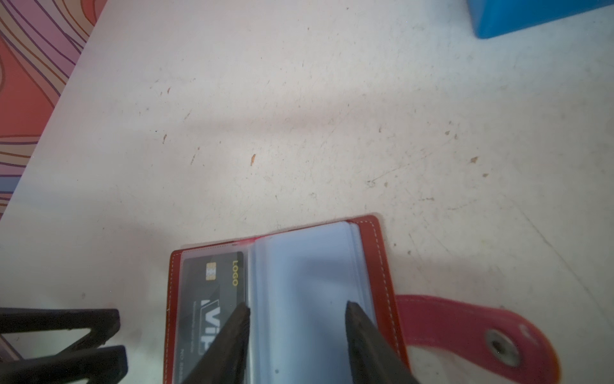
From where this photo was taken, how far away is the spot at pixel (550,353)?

6.4cm.

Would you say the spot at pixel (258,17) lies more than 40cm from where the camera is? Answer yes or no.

No.

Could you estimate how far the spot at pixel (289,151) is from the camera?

16.5cm.

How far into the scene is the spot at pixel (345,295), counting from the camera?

11.6cm.

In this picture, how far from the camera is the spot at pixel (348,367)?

10.8cm.

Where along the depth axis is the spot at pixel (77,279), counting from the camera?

22.1cm.

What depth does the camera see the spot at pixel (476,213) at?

11.1cm.

